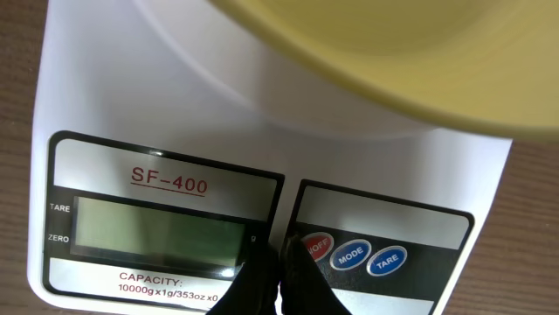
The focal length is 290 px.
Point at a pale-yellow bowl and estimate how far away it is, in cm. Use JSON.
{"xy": [410, 47], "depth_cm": 8.5}
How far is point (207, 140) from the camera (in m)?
0.08
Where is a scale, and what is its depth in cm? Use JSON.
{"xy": [177, 180], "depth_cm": 8.5}
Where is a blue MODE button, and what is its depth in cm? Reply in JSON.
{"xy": [352, 253], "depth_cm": 9.9}
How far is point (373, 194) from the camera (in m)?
0.09
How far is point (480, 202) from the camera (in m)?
0.10
